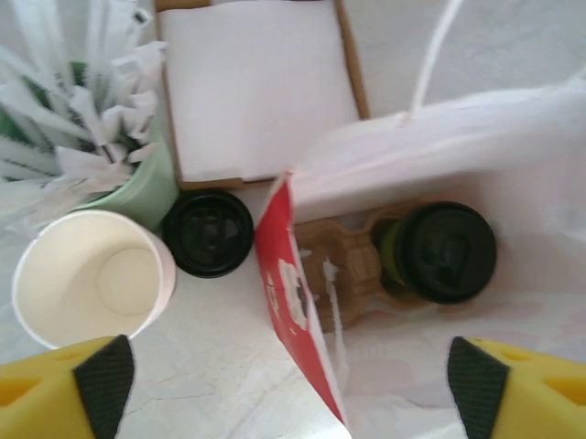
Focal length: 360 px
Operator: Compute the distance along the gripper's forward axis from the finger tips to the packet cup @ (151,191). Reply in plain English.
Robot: It's 19.7cm.
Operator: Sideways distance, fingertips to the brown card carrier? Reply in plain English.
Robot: Approximately 5.8cm right.
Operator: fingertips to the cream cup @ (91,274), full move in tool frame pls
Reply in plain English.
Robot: You'd move 16.7cm left, 10.2cm down and 18.4cm forward.
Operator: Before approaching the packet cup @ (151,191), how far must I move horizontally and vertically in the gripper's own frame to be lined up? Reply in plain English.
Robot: You'd move 10.8cm left and 3.1cm down.
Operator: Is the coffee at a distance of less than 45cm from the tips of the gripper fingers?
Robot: Yes
